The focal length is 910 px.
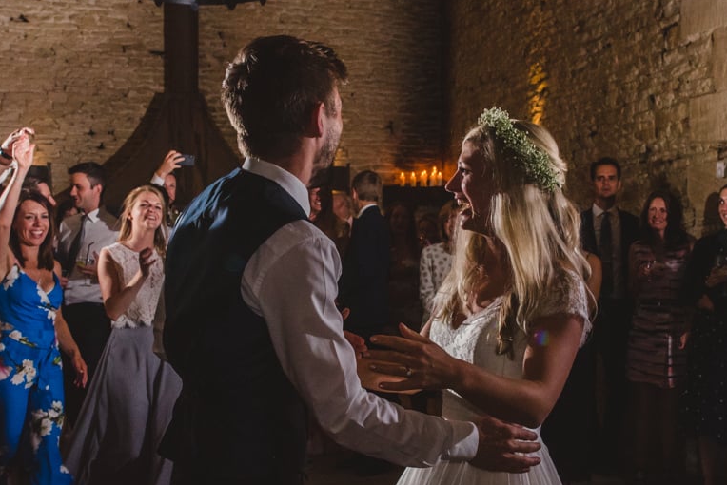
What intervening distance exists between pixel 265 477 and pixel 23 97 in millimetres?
9904

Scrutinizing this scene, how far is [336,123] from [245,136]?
186mm

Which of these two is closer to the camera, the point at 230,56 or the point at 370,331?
the point at 370,331

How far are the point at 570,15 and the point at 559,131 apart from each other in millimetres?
999

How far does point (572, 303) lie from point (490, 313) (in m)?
0.21

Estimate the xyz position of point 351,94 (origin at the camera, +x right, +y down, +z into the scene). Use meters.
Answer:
(-0.15, -1.80, 11.29)

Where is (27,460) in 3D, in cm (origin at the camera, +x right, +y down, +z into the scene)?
(-142, 93, 380)

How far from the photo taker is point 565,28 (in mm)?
8080

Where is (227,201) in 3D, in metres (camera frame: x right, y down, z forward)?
(-0.25, -0.08, 1.70)

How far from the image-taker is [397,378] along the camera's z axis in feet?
6.24

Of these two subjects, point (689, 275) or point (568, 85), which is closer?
point (689, 275)

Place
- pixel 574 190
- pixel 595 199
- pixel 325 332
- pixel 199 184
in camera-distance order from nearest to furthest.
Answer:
pixel 325 332 → pixel 595 199 → pixel 574 190 → pixel 199 184

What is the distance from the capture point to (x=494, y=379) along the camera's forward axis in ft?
6.13

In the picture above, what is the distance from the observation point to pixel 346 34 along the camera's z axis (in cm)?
1135

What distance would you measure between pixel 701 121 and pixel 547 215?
4279mm

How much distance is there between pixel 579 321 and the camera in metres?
1.96

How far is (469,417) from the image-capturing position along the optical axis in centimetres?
199

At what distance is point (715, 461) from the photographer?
15.1 feet

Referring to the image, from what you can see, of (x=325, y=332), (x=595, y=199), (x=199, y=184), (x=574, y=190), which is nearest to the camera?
(x=325, y=332)

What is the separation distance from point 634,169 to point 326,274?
18.6ft

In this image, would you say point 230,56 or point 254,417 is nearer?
point 254,417

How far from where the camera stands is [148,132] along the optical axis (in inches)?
404

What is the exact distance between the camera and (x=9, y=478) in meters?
3.89
